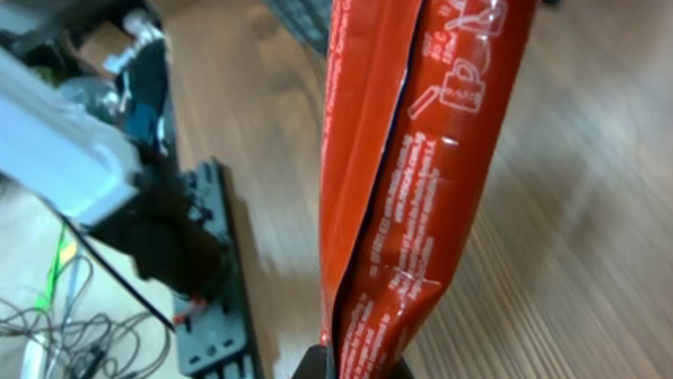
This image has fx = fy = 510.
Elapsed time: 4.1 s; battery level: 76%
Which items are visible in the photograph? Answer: A red printed packet, a wooden surface, a dark slotted object, a pale blurred object, and tangled cables are visible.
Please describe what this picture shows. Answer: A red packet with white printed text and small icons is held upright by a dark gripper at the bottom edge, above a wooden surface with a dark slotted object and tangled cables to the left.
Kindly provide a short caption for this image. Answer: Red packet held over a wooden surface
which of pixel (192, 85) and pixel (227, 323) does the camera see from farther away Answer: Pixel (192, 85)
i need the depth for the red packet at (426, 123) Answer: 2.6 inches
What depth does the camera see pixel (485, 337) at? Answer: 15.0 inches
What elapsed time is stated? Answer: The stated elapsed time is 4.1 s.
